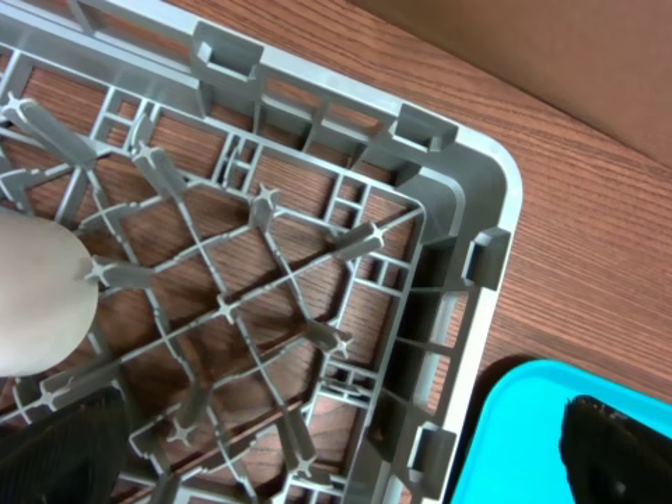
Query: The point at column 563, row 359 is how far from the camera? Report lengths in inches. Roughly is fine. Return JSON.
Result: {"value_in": 13}
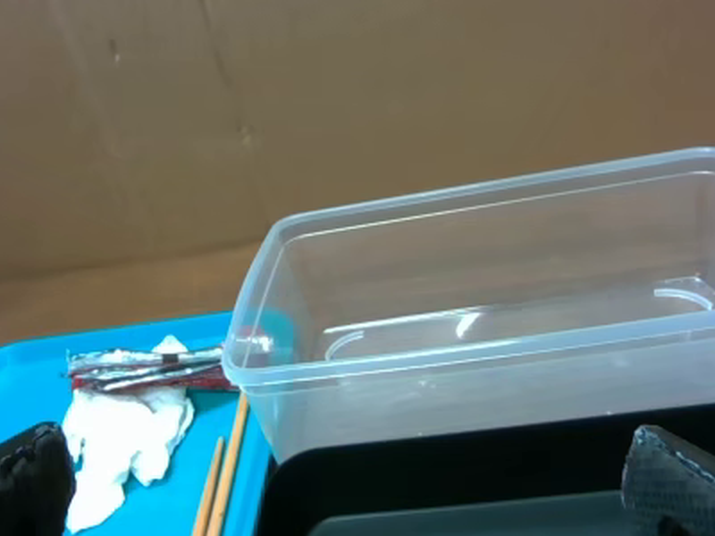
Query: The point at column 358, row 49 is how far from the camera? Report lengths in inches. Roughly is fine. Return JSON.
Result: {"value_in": 21}
